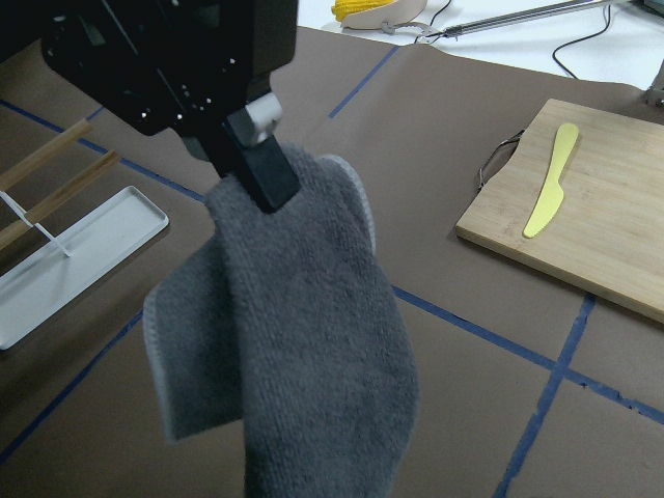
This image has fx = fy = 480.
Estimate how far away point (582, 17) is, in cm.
90.4
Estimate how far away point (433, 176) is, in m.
0.582
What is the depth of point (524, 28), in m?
0.915
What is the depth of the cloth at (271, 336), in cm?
22.4
